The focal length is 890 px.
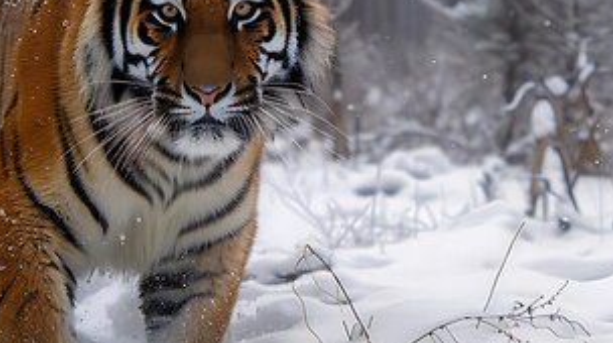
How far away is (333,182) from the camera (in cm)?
939

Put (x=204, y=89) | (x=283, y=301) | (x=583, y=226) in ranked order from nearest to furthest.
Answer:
(x=204, y=89) < (x=283, y=301) < (x=583, y=226)

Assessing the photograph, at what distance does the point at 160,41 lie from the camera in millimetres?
2796

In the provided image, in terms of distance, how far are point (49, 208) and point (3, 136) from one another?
0.36 metres

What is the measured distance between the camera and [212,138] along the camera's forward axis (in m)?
2.75

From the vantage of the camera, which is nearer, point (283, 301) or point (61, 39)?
point (61, 39)

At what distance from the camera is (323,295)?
3731 mm

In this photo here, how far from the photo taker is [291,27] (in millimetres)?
3063

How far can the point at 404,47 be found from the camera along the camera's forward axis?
2595cm

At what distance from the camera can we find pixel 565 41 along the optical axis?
34.3 ft

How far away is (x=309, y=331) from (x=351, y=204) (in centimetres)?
472

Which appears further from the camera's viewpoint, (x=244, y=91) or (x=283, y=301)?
(x=283, y=301)

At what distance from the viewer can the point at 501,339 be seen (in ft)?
9.22

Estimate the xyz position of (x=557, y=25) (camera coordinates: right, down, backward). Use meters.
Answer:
(3.02, -1.76, -10.47)

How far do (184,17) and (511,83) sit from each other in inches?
364

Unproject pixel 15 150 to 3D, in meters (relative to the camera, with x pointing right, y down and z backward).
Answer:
(-0.93, -0.07, -2.96)

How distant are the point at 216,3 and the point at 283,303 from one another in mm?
1305

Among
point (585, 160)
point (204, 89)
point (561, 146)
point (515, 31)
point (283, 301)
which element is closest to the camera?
point (204, 89)

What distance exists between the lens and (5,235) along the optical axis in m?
2.87

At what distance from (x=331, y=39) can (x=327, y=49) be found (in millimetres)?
50

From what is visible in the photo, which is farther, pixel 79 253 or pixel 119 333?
pixel 119 333

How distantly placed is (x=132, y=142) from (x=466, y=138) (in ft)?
32.5

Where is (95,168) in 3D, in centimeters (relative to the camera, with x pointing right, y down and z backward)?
(-66, -1, -287)
